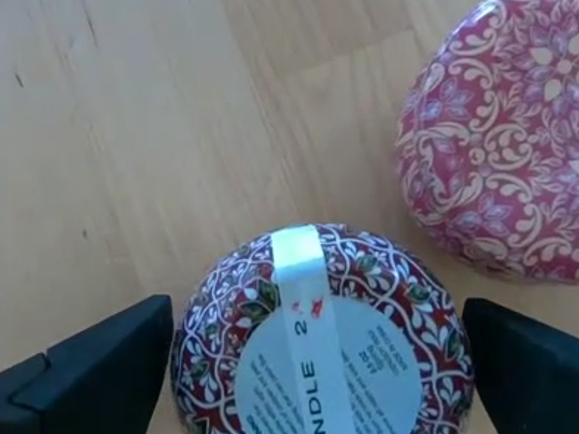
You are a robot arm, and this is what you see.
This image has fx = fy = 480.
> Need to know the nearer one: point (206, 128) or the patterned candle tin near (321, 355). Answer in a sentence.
The patterned candle tin near (321, 355) is the nearer one.
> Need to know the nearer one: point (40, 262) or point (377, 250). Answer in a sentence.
That's point (377, 250).
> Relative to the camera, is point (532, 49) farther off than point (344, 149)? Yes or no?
No
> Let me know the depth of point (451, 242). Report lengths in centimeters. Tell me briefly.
9.9 centimetres from the camera.
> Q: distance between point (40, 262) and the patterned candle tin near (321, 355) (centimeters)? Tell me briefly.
Around 8.3 centimetres.
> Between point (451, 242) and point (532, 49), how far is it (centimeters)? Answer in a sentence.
My estimate is 3.9 centimetres.
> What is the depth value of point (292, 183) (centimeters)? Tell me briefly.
Roughly 12.6 centimetres from the viewpoint.
